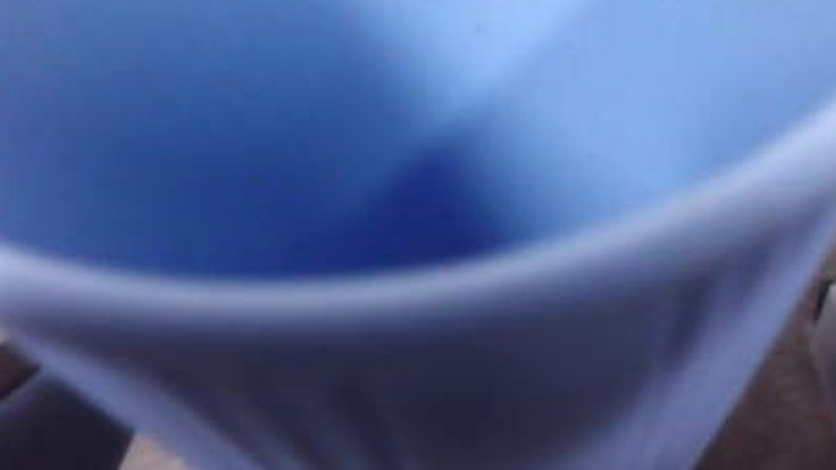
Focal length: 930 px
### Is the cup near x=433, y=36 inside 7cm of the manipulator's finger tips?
yes

